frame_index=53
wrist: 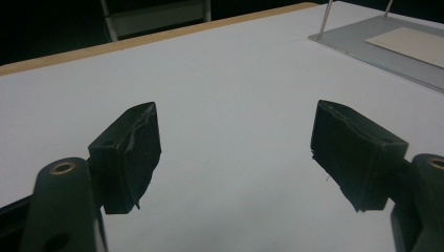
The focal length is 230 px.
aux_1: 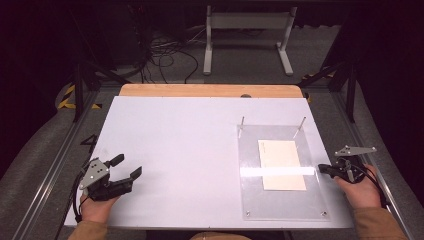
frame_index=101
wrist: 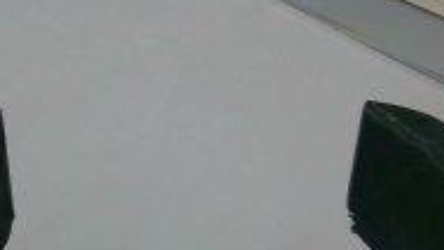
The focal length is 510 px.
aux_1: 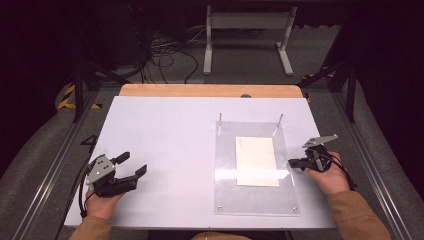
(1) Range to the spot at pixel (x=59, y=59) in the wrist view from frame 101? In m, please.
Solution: 0.286m from the camera.
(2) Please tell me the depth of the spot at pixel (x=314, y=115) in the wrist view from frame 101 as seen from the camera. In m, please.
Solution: About 0.267m from the camera.
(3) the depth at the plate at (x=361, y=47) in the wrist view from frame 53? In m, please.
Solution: About 0.387m from the camera.
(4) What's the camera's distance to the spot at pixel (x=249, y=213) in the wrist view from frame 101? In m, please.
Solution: Roughly 0.208m.
